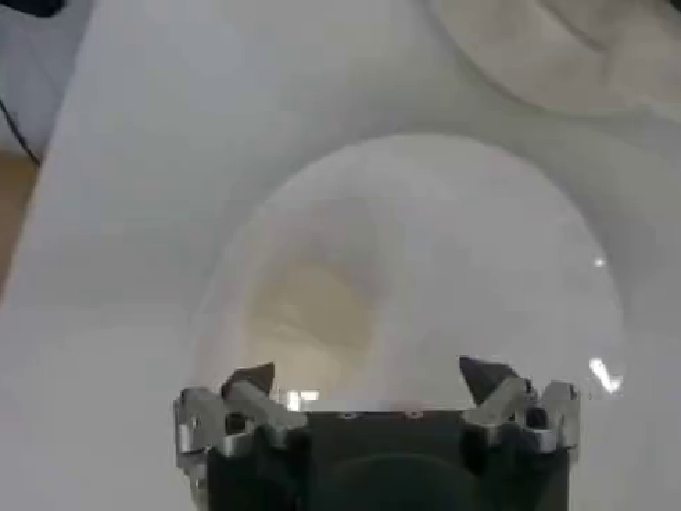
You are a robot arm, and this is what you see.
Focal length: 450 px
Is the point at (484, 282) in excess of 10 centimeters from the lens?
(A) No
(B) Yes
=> (B) Yes
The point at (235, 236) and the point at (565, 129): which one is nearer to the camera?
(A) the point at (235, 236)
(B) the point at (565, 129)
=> (A) the point at (235, 236)
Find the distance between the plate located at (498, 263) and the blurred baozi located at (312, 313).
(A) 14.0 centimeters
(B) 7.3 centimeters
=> (A) 14.0 centimeters
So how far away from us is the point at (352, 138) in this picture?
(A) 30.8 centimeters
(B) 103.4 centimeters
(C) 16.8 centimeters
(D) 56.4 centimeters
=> (A) 30.8 centimeters
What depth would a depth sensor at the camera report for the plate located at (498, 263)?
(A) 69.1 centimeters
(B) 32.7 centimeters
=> (B) 32.7 centimeters
